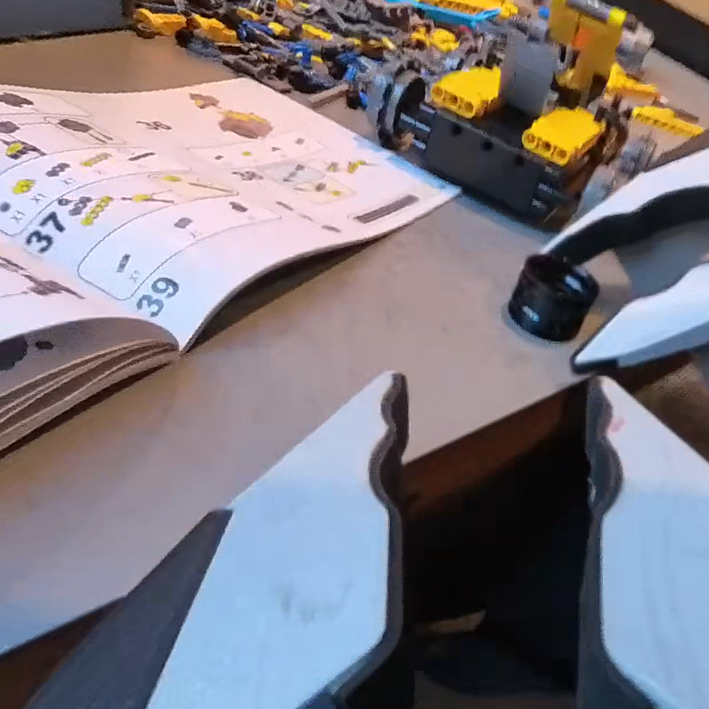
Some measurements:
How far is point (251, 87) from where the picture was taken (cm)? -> 35.0 cm
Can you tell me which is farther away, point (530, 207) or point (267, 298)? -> point (530, 207)
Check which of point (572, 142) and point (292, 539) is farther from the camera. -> point (572, 142)
